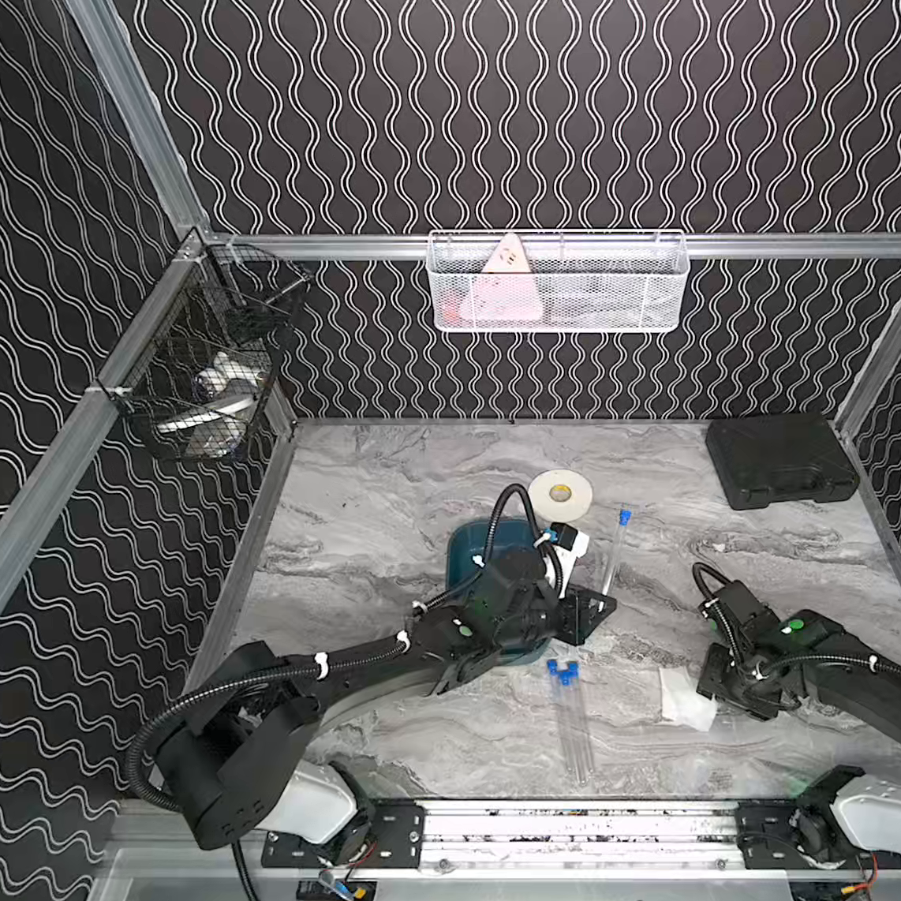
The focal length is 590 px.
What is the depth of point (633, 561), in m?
1.030
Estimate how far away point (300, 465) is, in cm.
116.5
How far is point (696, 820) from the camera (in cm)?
77.9
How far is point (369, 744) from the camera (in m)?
0.835
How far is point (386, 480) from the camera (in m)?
1.139
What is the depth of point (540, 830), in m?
0.784
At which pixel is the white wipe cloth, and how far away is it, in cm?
(679, 701), 84.9 cm
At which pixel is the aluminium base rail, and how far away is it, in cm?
(349, 835), 65.2 cm
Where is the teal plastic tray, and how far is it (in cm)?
(467, 540), 98.6 cm
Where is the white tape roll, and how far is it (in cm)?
(556, 496), 110.9 cm
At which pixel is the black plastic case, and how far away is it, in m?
(763, 459), 1.098 m
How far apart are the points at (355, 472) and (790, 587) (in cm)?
82.5
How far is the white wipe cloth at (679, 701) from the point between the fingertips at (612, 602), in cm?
18.8
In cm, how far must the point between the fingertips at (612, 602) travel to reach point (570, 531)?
12.9
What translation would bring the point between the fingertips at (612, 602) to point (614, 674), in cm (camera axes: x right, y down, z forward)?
1.5, 13.0, 9.3
